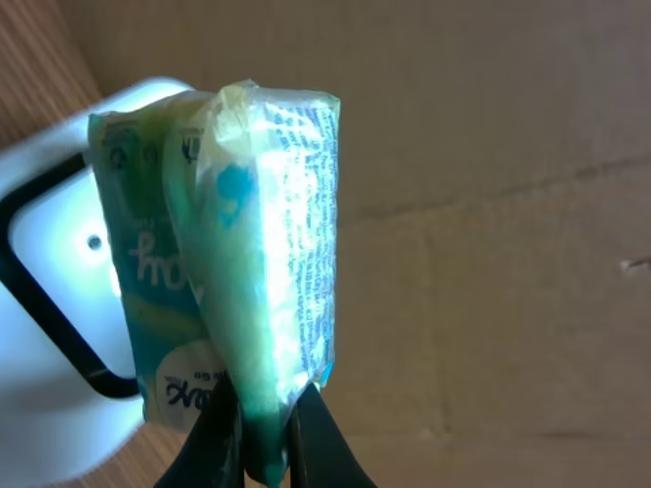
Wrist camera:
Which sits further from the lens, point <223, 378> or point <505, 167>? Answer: Point <505, 167>, I'd say.
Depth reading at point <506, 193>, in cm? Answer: Roughly 20 centimetres from the viewpoint.
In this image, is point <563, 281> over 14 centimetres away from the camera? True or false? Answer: True
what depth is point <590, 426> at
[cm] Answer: 24 centimetres.
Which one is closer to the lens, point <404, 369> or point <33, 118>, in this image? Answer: Point <33, 118>.
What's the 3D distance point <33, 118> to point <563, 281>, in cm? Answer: Close to 25 centimetres.
